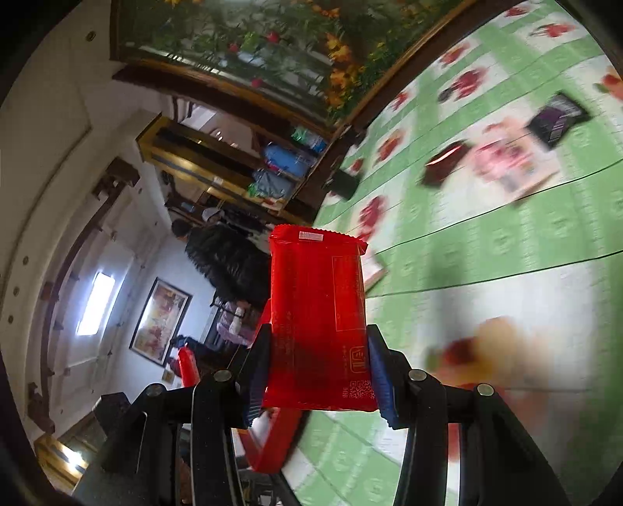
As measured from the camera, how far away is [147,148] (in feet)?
6.116

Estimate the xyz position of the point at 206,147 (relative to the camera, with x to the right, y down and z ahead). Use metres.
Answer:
(-1.145, -1.241, 2.060)

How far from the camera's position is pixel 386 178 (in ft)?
1.152

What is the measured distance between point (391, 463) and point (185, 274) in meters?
5.409

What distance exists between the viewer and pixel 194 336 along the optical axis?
4411 mm

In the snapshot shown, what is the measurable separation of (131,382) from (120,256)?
105.76 inches

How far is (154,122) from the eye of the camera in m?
1.817

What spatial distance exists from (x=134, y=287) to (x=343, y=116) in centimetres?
518.9

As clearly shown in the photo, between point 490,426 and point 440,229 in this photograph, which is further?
point 440,229

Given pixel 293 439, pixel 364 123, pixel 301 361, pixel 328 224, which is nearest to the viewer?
pixel 301 361

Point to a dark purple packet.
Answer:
[557,118]

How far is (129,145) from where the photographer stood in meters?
1.797

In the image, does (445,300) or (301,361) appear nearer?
(301,361)

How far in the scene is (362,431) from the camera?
16.3 cm

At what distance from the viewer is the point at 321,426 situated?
0.694ft

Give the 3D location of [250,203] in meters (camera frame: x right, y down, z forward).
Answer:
(-0.710, -0.676, 2.382)

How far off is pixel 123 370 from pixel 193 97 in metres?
5.186

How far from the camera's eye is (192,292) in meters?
4.648

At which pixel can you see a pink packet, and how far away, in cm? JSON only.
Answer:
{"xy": [506, 160], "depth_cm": 13.8}

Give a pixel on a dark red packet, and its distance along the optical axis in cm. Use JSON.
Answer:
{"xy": [444, 163], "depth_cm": 22.1}
